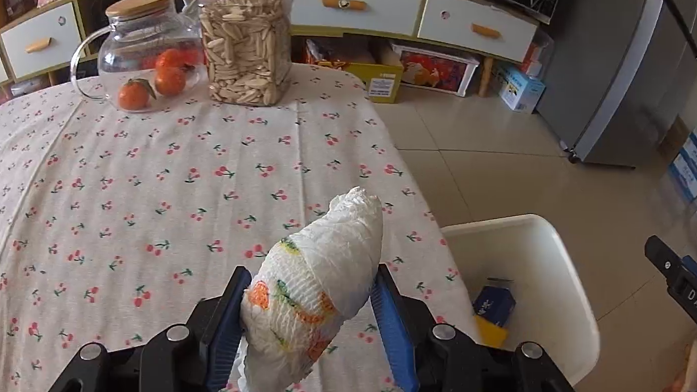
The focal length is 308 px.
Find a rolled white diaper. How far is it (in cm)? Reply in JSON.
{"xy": [317, 303], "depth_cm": 8.7}
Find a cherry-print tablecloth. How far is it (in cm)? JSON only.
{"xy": [118, 218], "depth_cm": 22.7}
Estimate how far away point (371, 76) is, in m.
0.853
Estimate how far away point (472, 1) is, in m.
0.714
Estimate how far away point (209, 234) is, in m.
0.227
